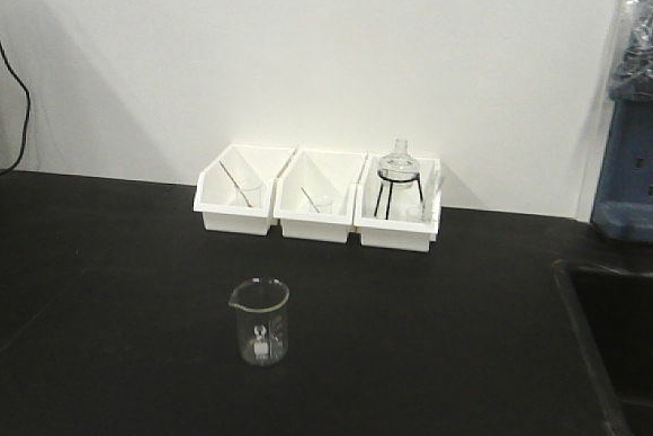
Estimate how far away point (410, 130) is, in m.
1.153
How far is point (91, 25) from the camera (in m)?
1.222
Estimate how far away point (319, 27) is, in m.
1.108
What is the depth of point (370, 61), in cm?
111.9
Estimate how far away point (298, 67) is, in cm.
115.4
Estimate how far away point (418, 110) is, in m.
1.138
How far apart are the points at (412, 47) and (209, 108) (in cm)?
45.8
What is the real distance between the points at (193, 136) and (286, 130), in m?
0.220
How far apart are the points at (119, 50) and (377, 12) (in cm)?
58.0
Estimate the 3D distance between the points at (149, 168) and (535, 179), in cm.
87.5
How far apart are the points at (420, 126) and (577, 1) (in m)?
0.358
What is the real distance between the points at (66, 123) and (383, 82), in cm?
76.7
